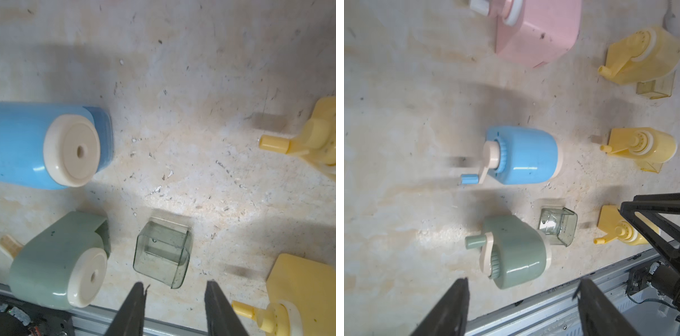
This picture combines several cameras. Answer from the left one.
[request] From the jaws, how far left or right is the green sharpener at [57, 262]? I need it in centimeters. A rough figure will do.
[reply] 10 cm to the left.
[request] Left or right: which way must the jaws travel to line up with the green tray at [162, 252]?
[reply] The answer is left.
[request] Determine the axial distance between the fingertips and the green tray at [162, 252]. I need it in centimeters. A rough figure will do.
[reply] I'd say 10 cm.
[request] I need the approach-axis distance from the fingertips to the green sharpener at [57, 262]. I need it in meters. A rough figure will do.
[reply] About 0.05 m along the axis.
